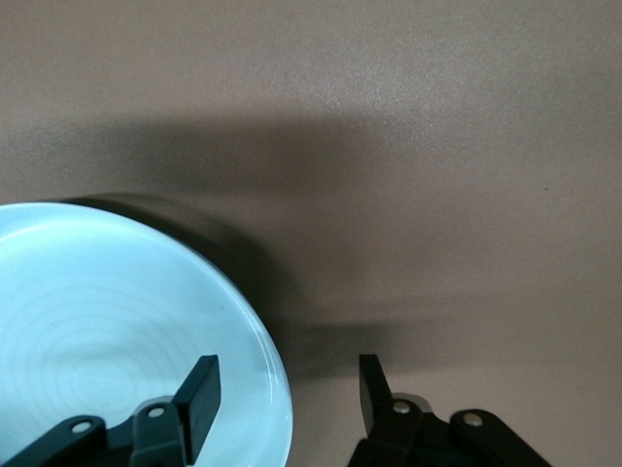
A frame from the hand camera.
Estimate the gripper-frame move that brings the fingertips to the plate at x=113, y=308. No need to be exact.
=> 8 centimetres left, 3 centimetres up and 1 centimetre forward to reach the plate at x=113, y=308.
